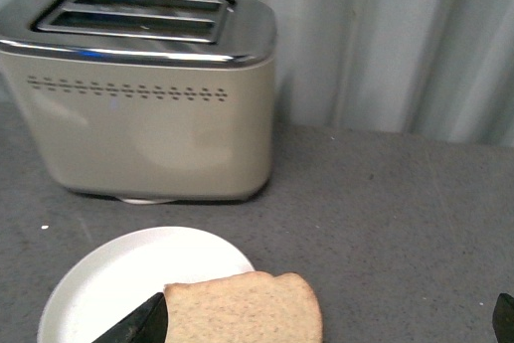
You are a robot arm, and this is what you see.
**Need to move the gripper away from the toaster — which way sideways should it go?**
right

**To bring the bread to the toaster, is the motion to the right or to the left in the image?**
left

**Compared with the toaster, is the bread down or up in the picture?**
down

